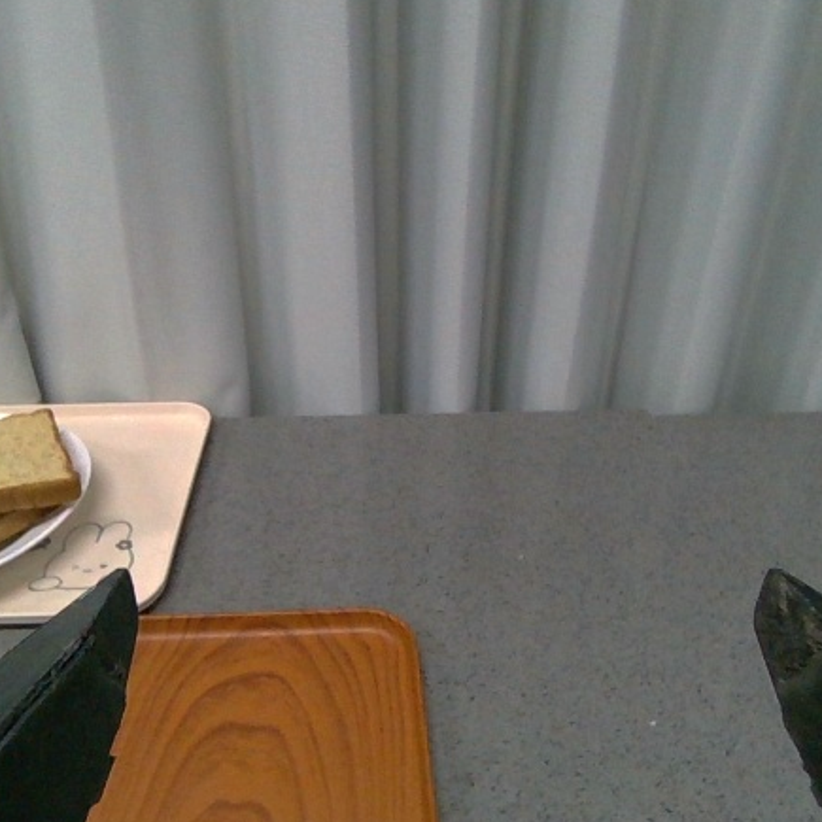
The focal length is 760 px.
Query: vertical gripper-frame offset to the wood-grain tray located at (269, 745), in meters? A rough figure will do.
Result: 0.28 m down.
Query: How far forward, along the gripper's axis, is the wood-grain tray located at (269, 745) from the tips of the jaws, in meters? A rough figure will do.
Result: 0.18 m.
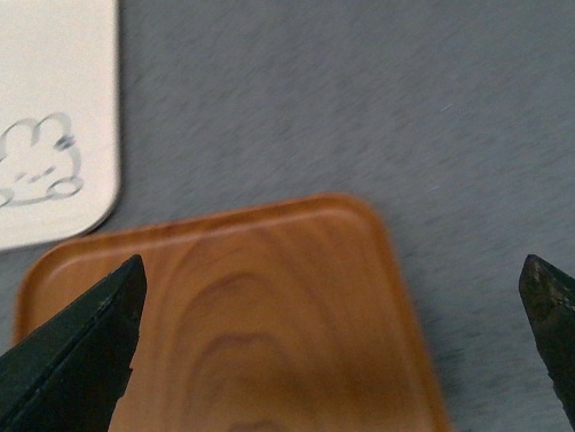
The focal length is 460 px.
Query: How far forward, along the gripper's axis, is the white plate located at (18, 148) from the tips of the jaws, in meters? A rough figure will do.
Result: 0.21 m.
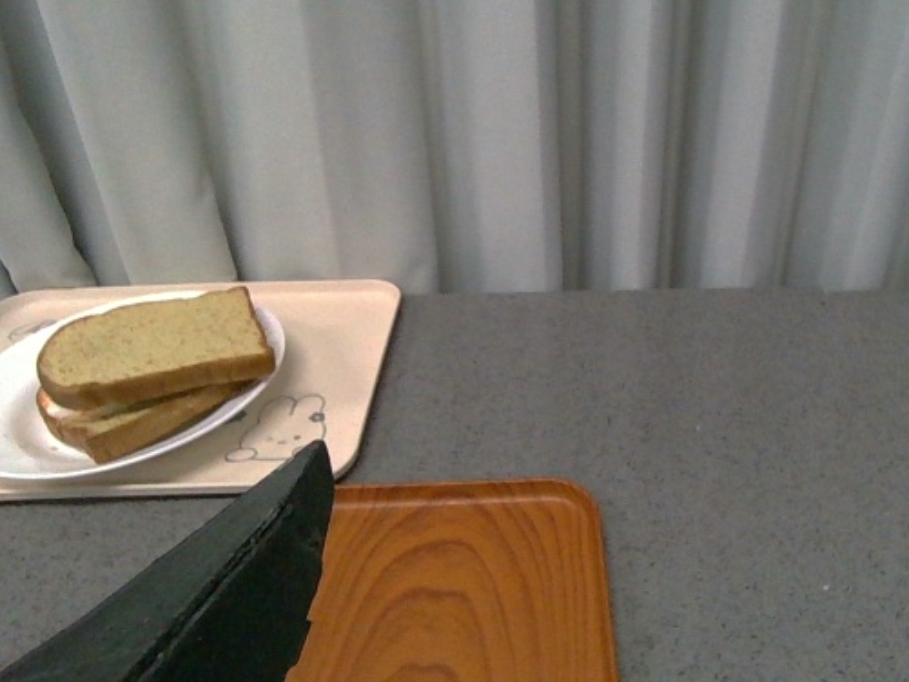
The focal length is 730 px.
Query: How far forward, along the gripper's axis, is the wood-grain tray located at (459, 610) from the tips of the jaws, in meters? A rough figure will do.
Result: 0.18 m.
